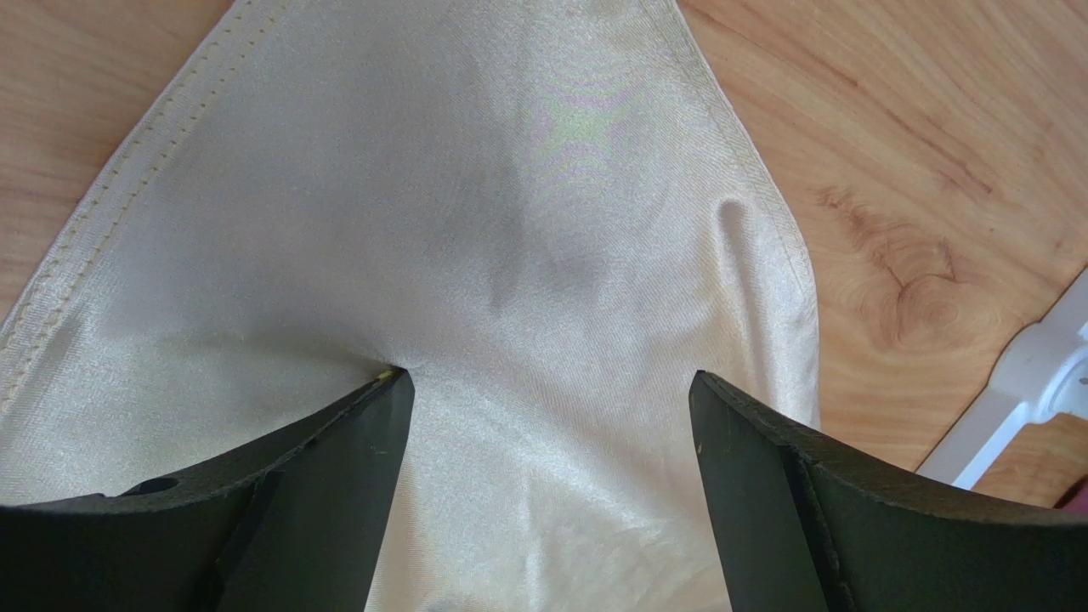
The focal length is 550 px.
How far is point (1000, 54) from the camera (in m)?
0.22
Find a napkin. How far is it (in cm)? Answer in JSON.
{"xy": [511, 191], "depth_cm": 14.5}
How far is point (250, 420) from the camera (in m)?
0.14
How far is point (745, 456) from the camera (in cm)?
10.5
